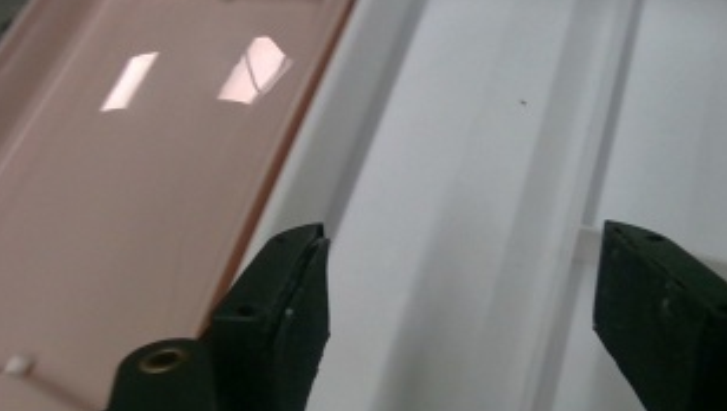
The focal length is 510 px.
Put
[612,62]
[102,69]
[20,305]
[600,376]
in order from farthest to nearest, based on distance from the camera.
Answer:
1. [102,69]
2. [20,305]
3. [612,62]
4. [600,376]

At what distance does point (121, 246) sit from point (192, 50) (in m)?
0.090

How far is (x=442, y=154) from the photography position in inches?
6.56

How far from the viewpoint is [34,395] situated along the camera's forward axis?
17.4 centimetres

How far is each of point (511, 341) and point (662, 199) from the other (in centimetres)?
6.3

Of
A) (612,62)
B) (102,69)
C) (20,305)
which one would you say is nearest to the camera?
(612,62)

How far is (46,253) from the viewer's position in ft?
0.688

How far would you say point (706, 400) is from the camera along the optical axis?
0.215ft

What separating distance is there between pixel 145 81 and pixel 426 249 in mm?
153

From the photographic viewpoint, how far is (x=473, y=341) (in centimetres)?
14.3

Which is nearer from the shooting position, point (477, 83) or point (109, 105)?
point (477, 83)

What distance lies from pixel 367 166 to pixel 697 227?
4.02 inches

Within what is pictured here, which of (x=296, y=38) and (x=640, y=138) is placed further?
(x=296, y=38)

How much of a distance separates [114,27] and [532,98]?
197 millimetres

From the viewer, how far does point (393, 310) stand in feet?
0.495

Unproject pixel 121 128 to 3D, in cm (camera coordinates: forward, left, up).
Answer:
(22.6, 10.1, 3.2)

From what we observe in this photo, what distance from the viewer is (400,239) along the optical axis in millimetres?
159

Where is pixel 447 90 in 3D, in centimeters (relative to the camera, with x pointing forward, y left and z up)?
(17.6, -2.9, 3.9)

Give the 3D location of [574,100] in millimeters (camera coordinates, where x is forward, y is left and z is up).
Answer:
(164, -70, 35)

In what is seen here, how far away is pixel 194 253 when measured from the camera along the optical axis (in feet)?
0.620

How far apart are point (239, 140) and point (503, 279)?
115 mm

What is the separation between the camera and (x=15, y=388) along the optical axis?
0.583ft

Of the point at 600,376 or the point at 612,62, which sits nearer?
the point at 600,376
